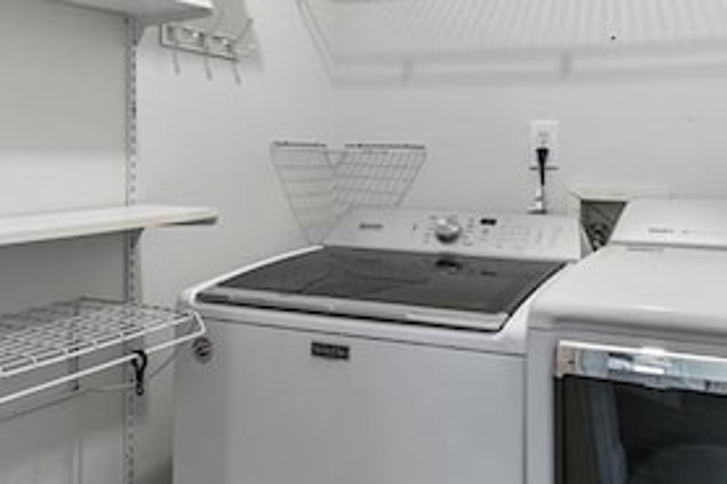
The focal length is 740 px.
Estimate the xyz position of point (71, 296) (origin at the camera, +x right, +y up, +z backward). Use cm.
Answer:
(-57, -10, -156)

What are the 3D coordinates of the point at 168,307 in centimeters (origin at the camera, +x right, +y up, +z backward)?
(-42, -14, -172)

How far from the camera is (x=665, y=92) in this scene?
1.88 meters

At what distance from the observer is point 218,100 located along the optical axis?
1.86m

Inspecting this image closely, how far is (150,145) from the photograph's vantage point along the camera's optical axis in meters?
1.69

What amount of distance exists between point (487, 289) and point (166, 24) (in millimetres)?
925

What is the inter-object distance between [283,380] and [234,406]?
0.42 ft

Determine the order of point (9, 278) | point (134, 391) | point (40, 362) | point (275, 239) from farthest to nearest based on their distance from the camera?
point (275, 239) > point (134, 391) > point (9, 278) > point (40, 362)

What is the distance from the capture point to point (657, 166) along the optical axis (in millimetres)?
1906

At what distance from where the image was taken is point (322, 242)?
2.14 m

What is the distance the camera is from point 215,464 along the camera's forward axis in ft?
5.08

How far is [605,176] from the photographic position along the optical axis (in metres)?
1.97

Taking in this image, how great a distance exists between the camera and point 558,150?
2.02 metres

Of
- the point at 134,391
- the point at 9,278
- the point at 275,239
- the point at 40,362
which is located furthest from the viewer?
the point at 275,239

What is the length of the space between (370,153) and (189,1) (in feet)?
3.20

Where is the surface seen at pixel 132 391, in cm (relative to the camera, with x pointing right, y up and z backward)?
(-49, -31, -171)

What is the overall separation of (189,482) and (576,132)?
4.21 ft

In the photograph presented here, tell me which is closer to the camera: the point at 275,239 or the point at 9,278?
the point at 9,278

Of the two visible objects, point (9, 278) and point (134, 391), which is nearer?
point (9, 278)

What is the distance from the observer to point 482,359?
1.28m

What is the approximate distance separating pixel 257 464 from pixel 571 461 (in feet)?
2.00

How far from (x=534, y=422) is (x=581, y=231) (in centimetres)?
70

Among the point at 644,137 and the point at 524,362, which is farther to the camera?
the point at 644,137
